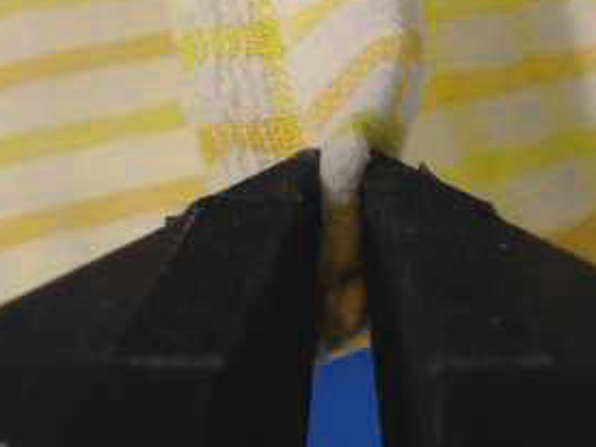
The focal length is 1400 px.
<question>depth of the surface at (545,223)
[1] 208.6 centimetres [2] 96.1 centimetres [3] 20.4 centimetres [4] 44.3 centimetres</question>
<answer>[3] 20.4 centimetres</answer>
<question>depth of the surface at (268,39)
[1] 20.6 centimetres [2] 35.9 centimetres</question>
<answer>[1] 20.6 centimetres</answer>
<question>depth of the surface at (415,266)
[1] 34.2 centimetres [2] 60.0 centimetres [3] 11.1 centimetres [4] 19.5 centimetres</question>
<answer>[3] 11.1 centimetres</answer>
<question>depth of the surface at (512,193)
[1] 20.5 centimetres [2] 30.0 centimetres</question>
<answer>[1] 20.5 centimetres</answer>
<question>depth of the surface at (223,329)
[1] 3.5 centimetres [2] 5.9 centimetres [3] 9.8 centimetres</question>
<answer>[3] 9.8 centimetres</answer>
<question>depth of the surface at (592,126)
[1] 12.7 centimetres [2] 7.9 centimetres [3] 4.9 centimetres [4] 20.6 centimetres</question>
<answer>[4] 20.6 centimetres</answer>
